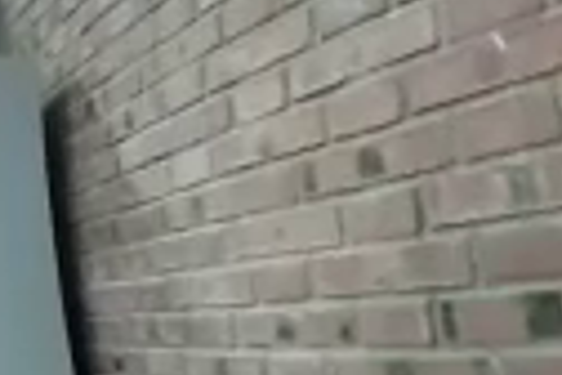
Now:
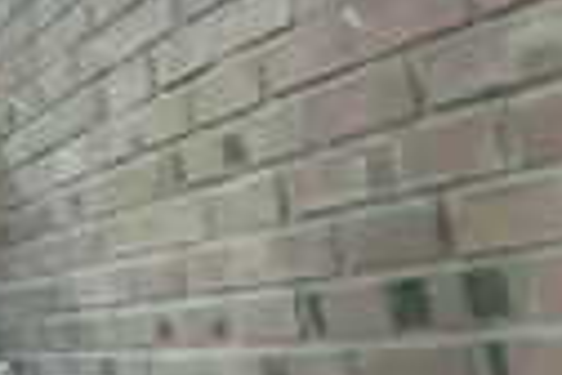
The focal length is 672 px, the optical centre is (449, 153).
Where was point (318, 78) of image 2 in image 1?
[461, 97]
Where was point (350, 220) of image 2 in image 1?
[487, 234]
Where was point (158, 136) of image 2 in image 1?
[289, 145]
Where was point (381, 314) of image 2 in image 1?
[515, 324]
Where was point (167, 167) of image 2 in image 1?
[297, 176]
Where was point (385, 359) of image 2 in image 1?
[516, 366]
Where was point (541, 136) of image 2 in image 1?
out of view
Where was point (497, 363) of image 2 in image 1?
out of view
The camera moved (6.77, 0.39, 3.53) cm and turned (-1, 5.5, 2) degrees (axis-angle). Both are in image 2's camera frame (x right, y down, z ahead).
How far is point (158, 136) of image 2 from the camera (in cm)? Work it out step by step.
Match in image 1: (289, 145)
Lens distortion: too large to triangulate
Depth ≈ 74.7 cm
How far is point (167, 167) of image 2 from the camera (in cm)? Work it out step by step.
Match in image 1: (297, 176)
Lens distortion: too large to triangulate
Depth ≈ 73.9 cm
